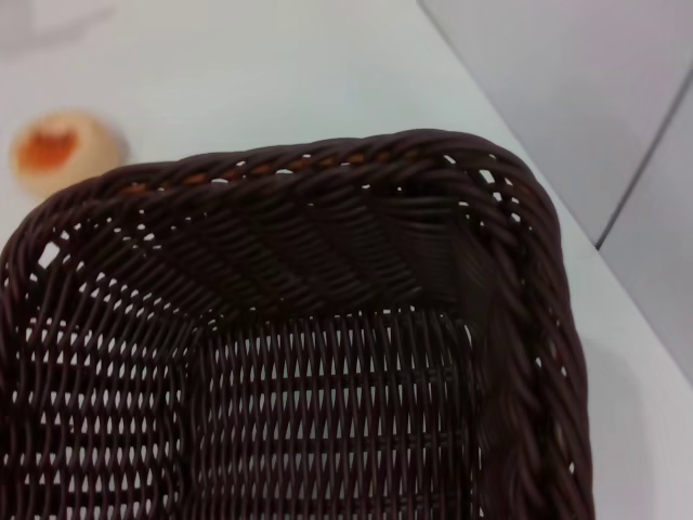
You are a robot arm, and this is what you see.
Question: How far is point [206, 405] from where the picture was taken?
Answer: 34.9 cm

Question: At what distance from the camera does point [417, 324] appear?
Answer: 35.3 cm

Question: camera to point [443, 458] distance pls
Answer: 32.2 cm

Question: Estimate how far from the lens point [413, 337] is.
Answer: 34.9 cm

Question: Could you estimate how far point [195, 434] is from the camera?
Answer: 34.4 cm

